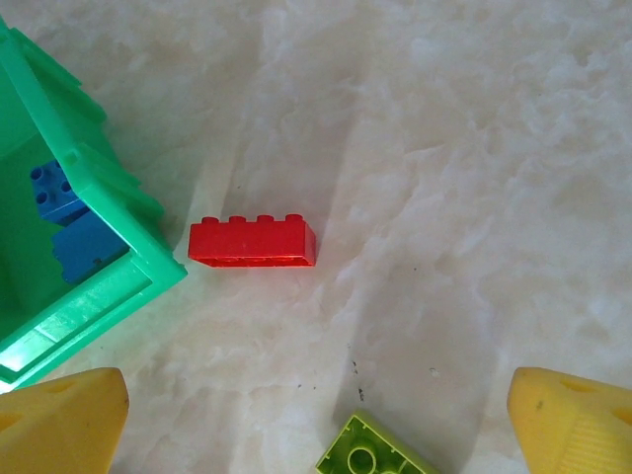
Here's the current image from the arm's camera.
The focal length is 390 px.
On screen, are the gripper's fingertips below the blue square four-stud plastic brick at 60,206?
Yes
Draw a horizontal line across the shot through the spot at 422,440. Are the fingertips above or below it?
Above
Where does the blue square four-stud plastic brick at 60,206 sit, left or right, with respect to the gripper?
Left
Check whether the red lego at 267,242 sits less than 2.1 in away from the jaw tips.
No
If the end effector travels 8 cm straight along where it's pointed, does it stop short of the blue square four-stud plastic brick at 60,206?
Yes
